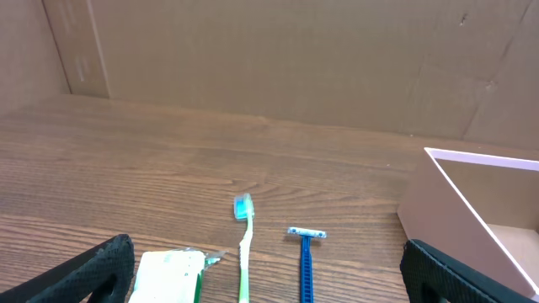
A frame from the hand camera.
So is the green toothbrush left of the fingers, or right of them?
left

How distant is the blue razor seen at x=307, y=234 from the gripper fingertips?
22.8 centimetres

How far off is the green toothbrush from whoever took this picture?
34.1 centimetres

